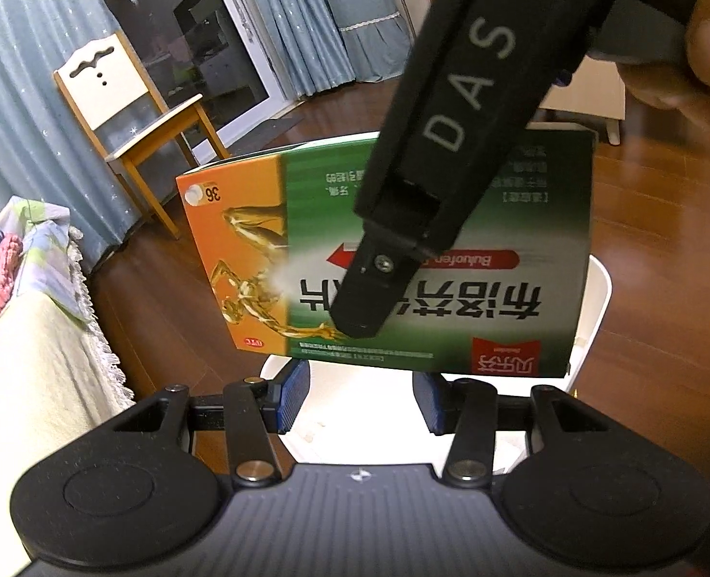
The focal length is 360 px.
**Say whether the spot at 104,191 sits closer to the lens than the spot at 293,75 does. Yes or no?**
yes

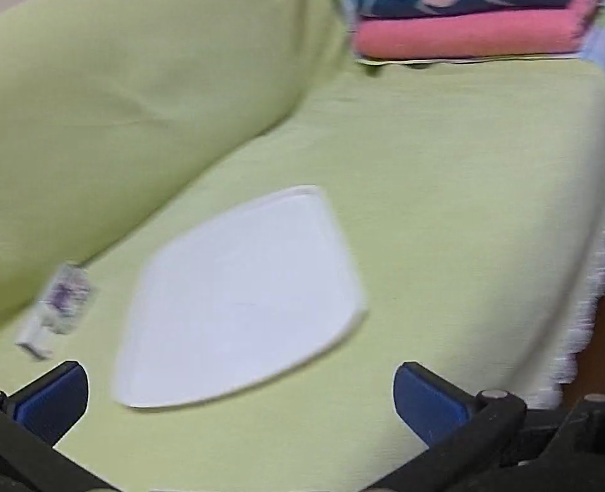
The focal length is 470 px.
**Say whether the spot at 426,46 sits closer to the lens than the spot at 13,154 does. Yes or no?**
no

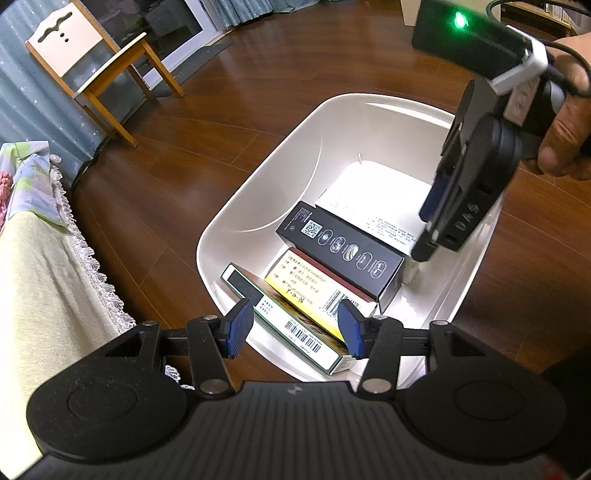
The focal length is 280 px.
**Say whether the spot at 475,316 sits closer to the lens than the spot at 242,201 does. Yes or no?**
no

